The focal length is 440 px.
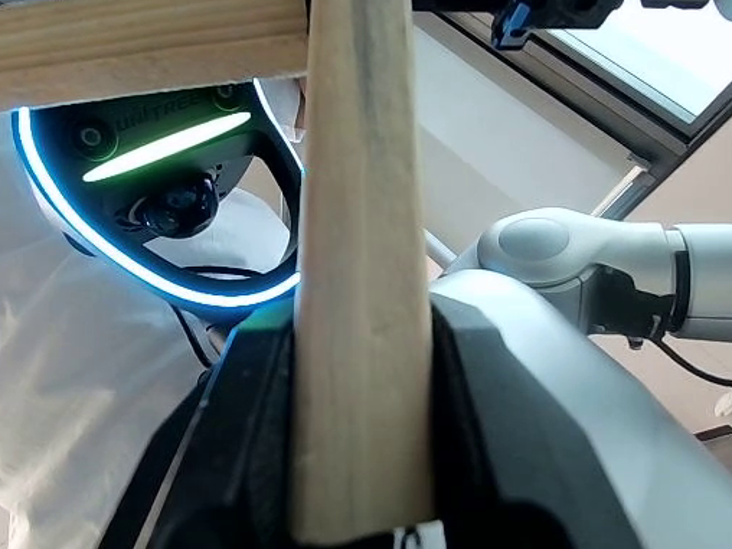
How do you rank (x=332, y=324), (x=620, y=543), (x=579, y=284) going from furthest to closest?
(x=579, y=284), (x=332, y=324), (x=620, y=543)

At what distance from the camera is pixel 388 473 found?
0.066 meters

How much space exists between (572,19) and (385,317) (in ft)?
0.460

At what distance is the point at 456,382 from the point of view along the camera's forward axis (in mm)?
63

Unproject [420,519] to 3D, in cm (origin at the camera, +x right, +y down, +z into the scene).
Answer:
(0.8, 3.7, 6.5)

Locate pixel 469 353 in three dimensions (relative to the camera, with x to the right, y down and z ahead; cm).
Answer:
(1.6, 1.2, 6.6)

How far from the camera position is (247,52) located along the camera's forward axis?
5.59 inches

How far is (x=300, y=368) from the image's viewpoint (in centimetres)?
7.1

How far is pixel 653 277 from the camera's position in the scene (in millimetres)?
288

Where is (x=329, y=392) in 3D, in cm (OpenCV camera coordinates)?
(-0.6, 1.8, 6.8)

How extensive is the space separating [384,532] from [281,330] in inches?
1.37

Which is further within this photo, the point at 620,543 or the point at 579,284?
the point at 579,284

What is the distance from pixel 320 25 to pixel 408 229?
46 millimetres

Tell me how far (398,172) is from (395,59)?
0.024 m

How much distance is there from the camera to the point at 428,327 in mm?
73

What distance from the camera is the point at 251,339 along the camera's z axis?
0.073m

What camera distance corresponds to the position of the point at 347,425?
67 mm

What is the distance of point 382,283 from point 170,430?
0.039 m

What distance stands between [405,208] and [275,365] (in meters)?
0.035

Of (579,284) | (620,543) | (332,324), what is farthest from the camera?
(579,284)

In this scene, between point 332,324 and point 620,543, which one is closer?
point 620,543

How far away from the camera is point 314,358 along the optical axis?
70mm
